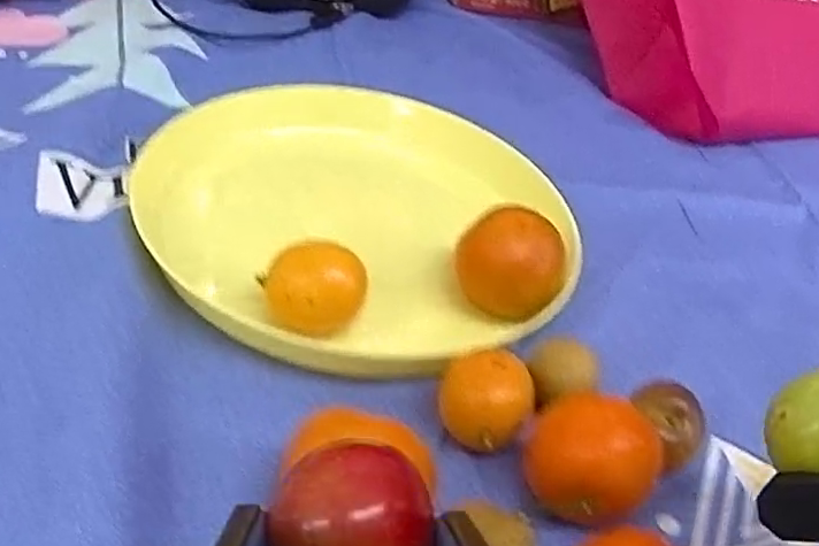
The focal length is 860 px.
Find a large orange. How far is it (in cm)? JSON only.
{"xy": [590, 447], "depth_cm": 24.1}
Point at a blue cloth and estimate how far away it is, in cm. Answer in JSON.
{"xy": [91, 468], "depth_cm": 24.9}
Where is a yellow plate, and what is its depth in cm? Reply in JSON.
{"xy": [258, 172], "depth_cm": 38.8}
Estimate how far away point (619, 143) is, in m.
0.468
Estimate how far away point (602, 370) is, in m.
0.324
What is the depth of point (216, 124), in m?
0.397
